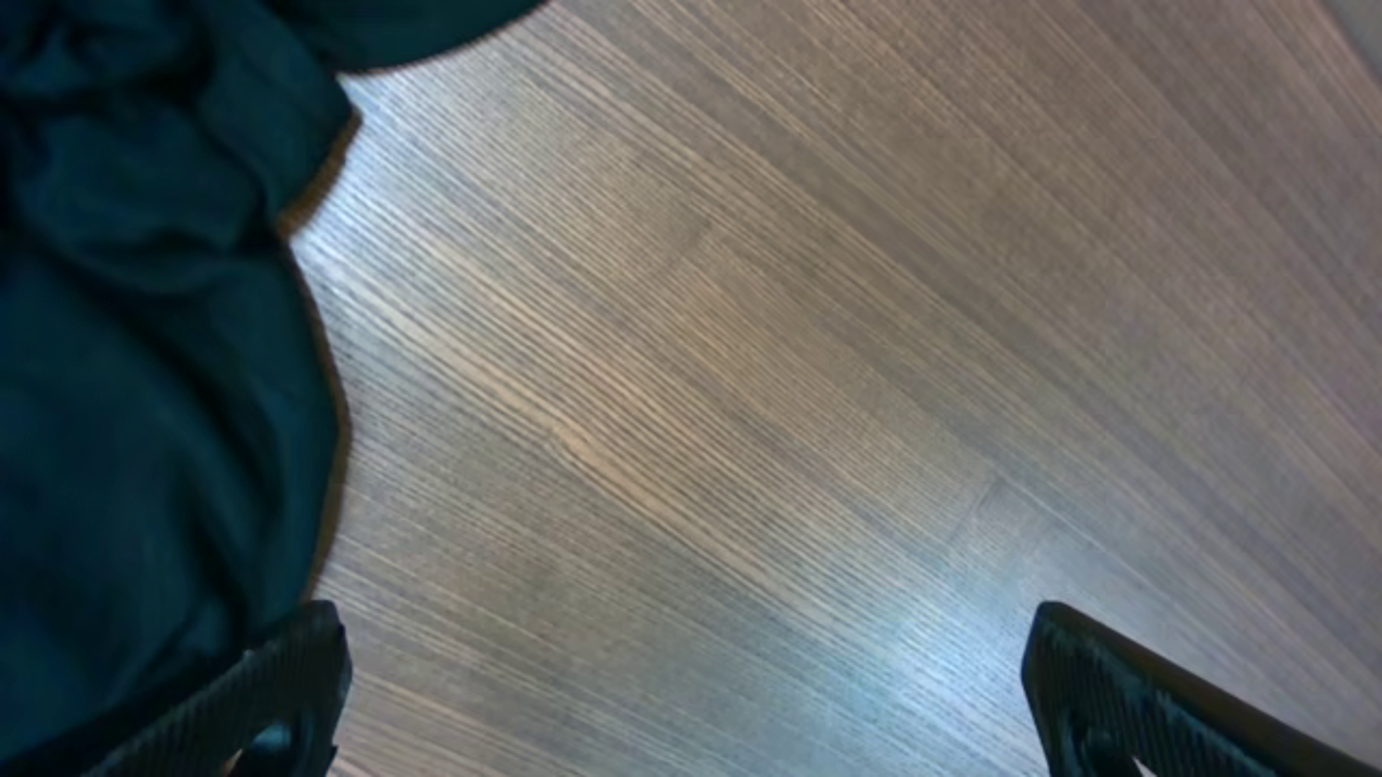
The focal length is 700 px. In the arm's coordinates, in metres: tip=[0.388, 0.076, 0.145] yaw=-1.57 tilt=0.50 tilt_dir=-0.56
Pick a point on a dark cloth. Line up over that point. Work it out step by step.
Dark cloth: at (141, 367)
Where the gripper would land: (564, 469)
Error right in the picture ≈ -0.117 m
Error up in the picture ≈ 0.035 m
Picture right, in the arm's axes = (cos(yaw), sin(yaw)) = (cos(-1.57), sin(-1.57)) = (0.001, -1.000)
Picture up, in the arm's axes = (-sin(yaw), cos(yaw)) = (1.000, 0.001)
Move = error right × picture right + error up × picture up = -0.117 × (0.001, -1.000) + 0.035 × (1.000, 0.001) = (0.035, 0.117) m
Target = tip + move = (0.388, 0.076) + (0.035, 0.117) = (0.423, 0.193) m
Distance to move = √(0.035² + 0.117²) = 0.122 m
Already lined up (within 0.02 m)? 0.122 ≥ 0.02, so no
